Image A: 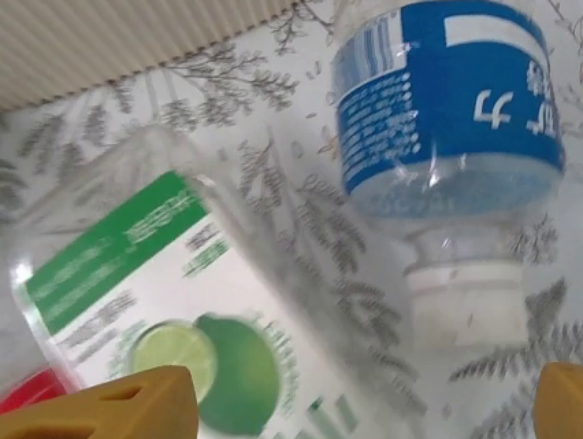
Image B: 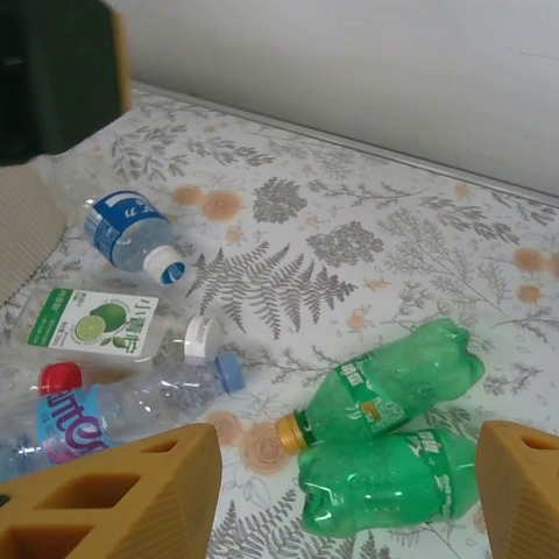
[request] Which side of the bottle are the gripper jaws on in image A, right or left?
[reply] Left.
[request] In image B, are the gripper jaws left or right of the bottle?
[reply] Left.
